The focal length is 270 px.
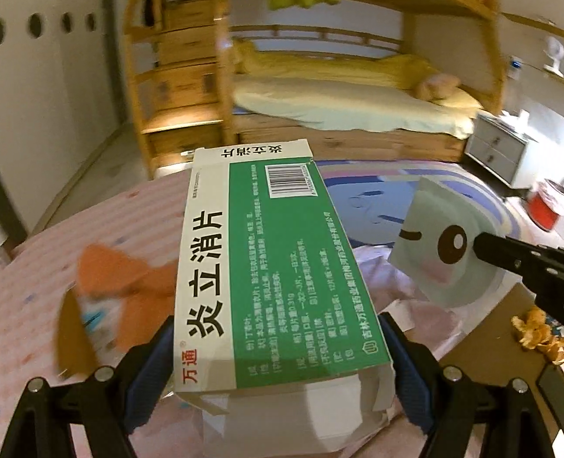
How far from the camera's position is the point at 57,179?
1143mm

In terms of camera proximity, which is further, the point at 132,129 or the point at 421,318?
the point at 132,129

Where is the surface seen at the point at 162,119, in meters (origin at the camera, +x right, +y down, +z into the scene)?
(-0.630, -0.598, 1.255)

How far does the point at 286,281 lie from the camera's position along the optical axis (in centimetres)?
10.4

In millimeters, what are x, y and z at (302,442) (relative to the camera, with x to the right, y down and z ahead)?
(9, 87, 85)

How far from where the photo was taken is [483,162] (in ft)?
4.384

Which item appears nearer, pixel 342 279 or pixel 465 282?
pixel 342 279

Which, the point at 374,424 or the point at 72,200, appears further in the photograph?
the point at 72,200

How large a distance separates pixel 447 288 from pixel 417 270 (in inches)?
1.14

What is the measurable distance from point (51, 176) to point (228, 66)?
3.717ft

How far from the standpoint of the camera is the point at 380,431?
155 mm

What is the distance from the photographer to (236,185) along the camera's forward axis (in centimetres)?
14.6

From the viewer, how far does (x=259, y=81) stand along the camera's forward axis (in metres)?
1.421

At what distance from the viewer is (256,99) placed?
113.8cm

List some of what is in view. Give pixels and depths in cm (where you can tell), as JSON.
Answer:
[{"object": "red bin", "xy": [543, 208]}, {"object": "grey nightstand", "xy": [497, 147], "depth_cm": 119.2}, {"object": "wooden bunk bed", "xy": [345, 99], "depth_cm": 125.6}, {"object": "green-and-white medicine box", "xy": [279, 269], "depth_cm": 10.8}]

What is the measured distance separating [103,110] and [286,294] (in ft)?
7.786

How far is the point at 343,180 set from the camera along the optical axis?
1266 millimetres

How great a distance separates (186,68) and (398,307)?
154.3 centimetres
